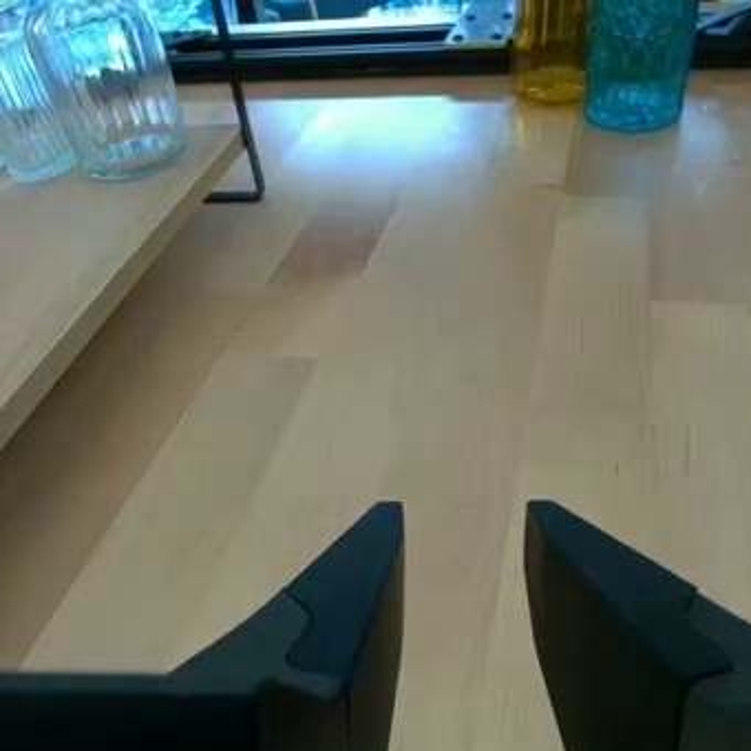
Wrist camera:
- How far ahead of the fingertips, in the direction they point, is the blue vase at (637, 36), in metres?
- About 0.378 m
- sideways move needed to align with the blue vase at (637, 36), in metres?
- 0.133 m right
